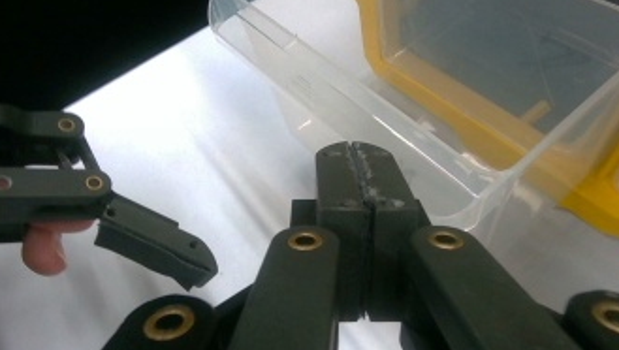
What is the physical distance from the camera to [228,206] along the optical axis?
0.730 feet

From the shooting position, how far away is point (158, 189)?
237 millimetres

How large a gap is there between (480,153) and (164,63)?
227 mm

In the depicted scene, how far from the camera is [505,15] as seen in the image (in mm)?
142

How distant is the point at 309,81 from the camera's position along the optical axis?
4.38 inches

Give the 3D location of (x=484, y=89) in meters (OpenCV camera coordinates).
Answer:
(0.077, -0.037, 0.178)

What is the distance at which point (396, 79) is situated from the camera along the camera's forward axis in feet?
0.753

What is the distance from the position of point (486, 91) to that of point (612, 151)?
2.11 inches

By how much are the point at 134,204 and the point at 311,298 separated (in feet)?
0.320

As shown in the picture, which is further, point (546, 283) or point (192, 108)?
point (192, 108)

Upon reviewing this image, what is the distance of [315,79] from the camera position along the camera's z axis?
11.0 centimetres

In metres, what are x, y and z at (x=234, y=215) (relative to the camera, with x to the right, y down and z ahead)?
(-0.040, 0.022, 0.219)

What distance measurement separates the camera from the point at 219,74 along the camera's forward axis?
28.7cm

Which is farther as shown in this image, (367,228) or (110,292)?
(110,292)

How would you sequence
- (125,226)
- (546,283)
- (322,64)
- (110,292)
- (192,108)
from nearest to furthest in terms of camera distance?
(322,64), (125,226), (546,283), (110,292), (192,108)

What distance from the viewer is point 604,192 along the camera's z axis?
0.159 metres

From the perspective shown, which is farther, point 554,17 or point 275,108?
point 275,108

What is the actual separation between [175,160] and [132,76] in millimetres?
95

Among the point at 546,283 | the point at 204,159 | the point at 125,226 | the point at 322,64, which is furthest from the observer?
the point at 204,159

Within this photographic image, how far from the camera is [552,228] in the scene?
18.1 cm

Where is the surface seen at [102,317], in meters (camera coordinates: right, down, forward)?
(-0.100, 0.069, 0.198)

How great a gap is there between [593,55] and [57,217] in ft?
0.583

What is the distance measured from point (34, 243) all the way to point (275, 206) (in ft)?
0.353
